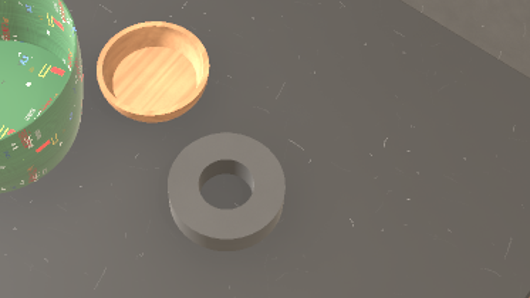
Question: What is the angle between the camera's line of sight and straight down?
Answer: Roughly 28°

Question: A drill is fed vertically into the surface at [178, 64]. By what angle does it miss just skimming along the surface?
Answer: Roughly 90°

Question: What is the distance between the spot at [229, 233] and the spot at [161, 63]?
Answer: Roughly 5.2 inches

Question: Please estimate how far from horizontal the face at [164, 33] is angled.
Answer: Roughly 77°

